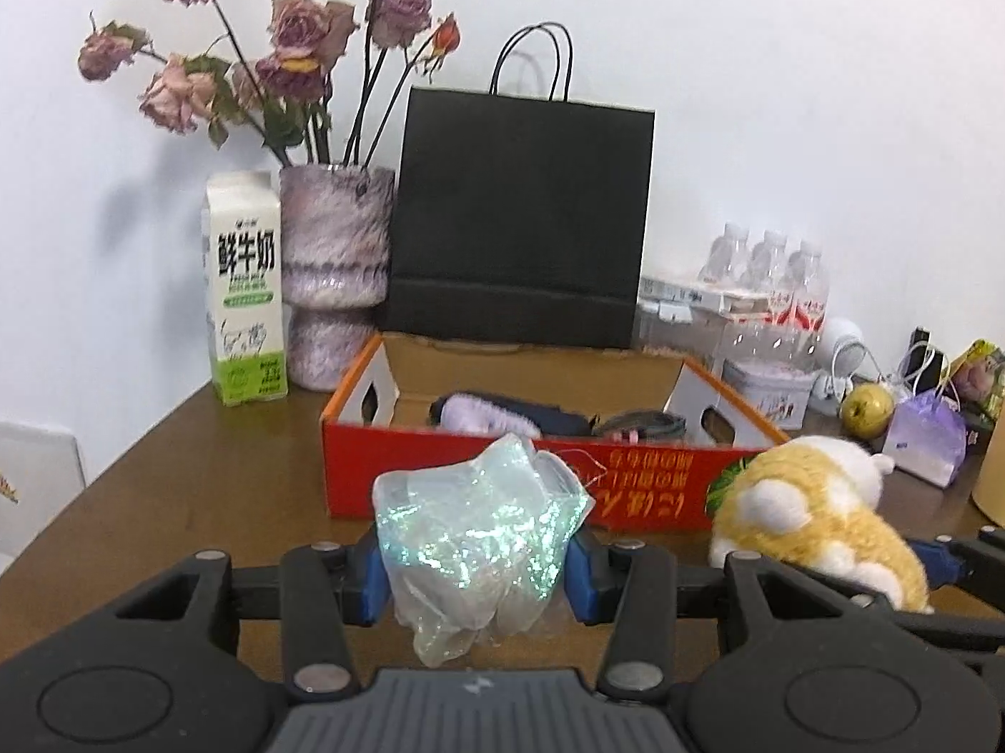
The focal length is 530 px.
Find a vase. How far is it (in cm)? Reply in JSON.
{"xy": [333, 210], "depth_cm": 48.9}
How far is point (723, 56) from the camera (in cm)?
54.0
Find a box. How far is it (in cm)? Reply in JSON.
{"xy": [647, 487], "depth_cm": 33.7}
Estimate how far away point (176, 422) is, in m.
0.457
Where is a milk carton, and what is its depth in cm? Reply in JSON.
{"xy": [241, 203], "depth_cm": 45.8}
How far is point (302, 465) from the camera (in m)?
0.407
